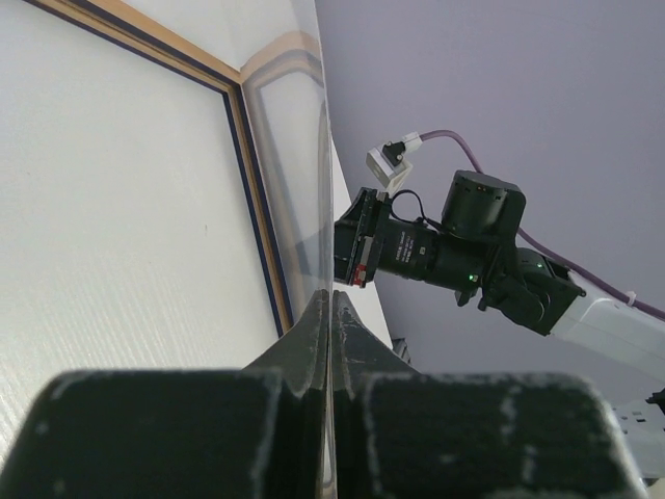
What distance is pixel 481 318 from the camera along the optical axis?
30.26 inches

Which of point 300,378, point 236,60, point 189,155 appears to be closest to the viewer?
point 300,378

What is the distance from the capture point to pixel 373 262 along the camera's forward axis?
1.269 ft

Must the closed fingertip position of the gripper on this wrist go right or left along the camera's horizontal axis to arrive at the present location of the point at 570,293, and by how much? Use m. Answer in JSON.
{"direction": "right", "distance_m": 0.215}

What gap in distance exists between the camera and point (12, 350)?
0.604 ft

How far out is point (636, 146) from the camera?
2.076ft

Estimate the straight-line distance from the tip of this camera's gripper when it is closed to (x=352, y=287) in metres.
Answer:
0.466

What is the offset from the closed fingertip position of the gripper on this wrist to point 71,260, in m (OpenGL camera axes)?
(-0.142, 0.014, -0.070)

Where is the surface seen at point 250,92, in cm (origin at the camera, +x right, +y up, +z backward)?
(-9.0, 17.1, -42.9)

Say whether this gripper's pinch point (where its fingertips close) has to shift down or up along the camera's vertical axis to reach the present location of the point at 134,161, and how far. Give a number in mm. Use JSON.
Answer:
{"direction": "up", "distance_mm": 80}

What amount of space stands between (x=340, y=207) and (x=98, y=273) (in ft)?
1.455

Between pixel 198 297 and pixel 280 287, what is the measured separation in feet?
0.375

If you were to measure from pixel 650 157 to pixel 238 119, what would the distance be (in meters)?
0.632

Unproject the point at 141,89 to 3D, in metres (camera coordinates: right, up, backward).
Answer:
(-0.143, 0.120, -0.297)

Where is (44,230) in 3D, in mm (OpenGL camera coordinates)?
(-152, 12, -209)

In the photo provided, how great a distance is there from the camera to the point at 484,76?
27.05 inches

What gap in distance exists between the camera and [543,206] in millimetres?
702

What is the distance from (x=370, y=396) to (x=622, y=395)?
0.876m

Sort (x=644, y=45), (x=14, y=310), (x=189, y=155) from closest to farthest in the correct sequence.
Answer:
(x=14, y=310) → (x=189, y=155) → (x=644, y=45)

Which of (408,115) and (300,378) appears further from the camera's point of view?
(408,115)

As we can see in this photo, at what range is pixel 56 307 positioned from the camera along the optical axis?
206mm

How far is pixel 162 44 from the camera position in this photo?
30.6 cm

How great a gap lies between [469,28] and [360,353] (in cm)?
74.5

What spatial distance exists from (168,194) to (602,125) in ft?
2.190

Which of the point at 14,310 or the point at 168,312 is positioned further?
the point at 168,312

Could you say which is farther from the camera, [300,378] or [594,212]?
[594,212]

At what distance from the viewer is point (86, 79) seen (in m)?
0.254
